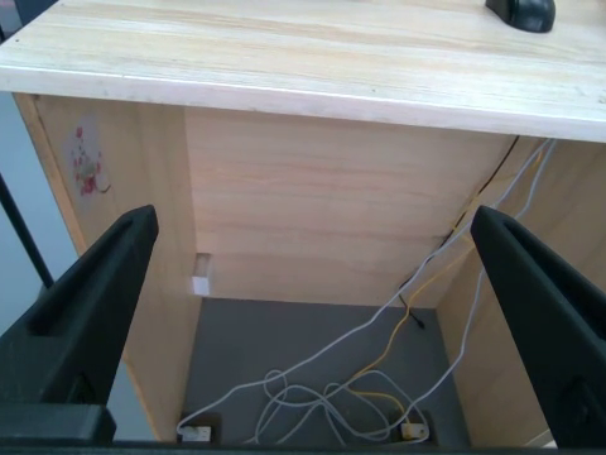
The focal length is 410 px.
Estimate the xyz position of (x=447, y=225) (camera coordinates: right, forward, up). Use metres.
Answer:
(0.358, 1.064, 0.004)

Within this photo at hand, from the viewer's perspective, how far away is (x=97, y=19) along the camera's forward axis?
33.6 centimetres

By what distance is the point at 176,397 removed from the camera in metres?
0.94

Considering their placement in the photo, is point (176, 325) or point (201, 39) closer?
point (201, 39)

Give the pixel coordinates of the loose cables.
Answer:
[325, 398]

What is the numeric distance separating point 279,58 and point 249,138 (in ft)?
1.86

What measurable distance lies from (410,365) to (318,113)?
1.04 metres

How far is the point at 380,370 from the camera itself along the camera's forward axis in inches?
45.53

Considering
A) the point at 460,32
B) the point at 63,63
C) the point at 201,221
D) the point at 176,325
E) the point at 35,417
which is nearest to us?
the point at 35,417

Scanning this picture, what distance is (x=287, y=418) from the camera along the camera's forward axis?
1.05m

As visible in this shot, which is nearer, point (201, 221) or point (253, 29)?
point (253, 29)

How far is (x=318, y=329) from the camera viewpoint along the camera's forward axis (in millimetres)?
1215

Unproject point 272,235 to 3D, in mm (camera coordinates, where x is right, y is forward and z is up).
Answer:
(-79, 1069, -22)

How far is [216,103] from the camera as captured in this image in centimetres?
28.2

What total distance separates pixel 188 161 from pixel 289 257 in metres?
0.38

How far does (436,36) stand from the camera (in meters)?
0.39

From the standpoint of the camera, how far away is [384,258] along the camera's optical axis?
1.14 meters
